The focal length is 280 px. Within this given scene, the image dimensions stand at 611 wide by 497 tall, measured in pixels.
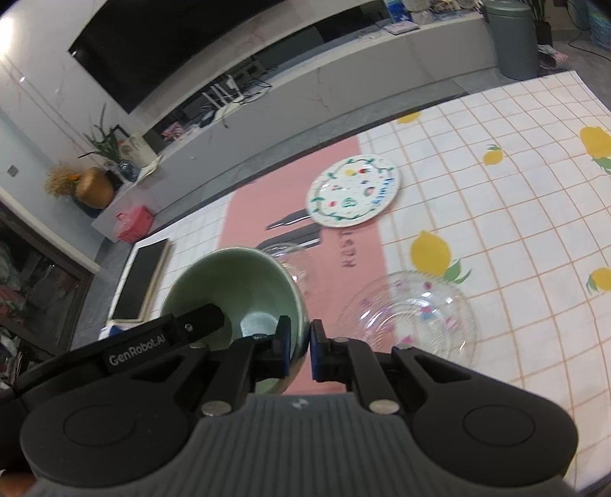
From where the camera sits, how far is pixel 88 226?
209.7cm

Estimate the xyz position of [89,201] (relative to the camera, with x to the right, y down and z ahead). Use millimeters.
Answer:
(-1681, -447, 1795)

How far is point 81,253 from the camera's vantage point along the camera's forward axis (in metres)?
2.013

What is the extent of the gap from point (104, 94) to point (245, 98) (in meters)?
1.012

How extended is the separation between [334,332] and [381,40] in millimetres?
1376

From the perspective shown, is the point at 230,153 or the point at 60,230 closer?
the point at 230,153

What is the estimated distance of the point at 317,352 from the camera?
9.7cm

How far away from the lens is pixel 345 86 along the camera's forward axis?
1229 mm

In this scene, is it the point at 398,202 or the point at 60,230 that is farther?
the point at 60,230

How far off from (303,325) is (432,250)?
235 millimetres

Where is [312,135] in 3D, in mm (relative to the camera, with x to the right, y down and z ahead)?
(59, -632, 1394)

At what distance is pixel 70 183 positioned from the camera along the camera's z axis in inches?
67.84

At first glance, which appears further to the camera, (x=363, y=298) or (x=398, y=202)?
(x=398, y=202)

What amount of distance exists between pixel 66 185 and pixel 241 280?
2487 millimetres

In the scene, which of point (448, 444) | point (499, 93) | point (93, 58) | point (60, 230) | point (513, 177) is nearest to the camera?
point (448, 444)

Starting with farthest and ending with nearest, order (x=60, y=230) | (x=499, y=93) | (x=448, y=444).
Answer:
(x=60, y=230) → (x=499, y=93) → (x=448, y=444)

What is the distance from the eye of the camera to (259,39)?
3.989ft

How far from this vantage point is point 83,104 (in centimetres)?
132.9

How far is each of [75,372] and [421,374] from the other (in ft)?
0.355

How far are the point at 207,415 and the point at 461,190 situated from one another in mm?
373

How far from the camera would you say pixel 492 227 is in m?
0.276

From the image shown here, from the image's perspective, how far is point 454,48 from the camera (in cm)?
97.7

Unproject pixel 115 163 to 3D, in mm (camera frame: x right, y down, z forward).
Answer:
(-1356, -689, 1691)
